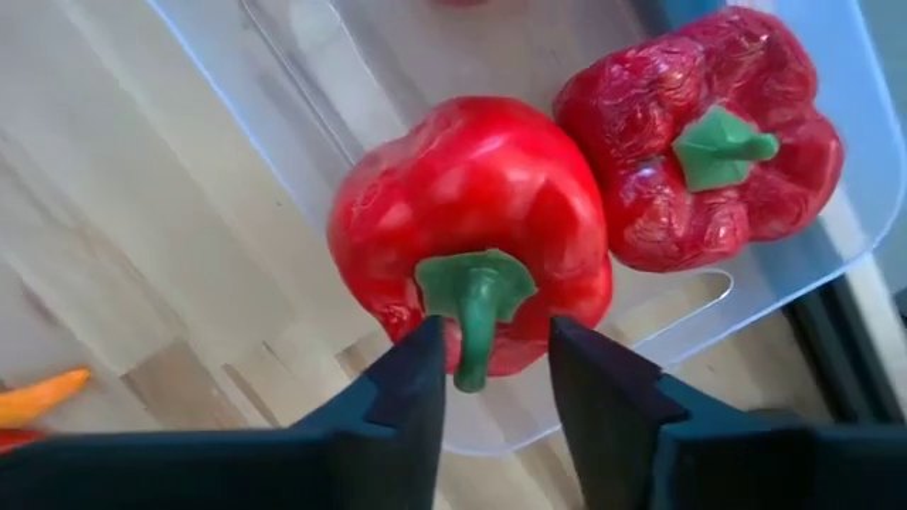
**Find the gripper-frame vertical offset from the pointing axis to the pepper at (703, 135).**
1.7 inches up

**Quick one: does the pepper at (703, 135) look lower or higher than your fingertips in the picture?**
higher

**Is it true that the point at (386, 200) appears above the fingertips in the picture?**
yes

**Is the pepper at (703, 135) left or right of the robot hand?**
right

